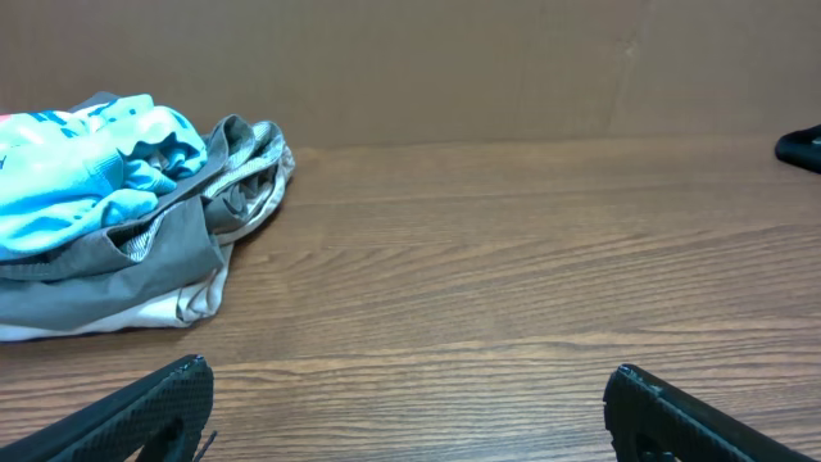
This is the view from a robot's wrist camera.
Question: In which lateral direction, left or right, does the cloth at pixel (93,159) sit relative to the gripper?
1: right 2: left
Answer: 2: left

Question: how much further does the gripper need to advance to be level with the cloth at pixel (93,159)
1: 15 cm 2: 20 cm 3: 40 cm 4: 29 cm
Answer: 2: 20 cm

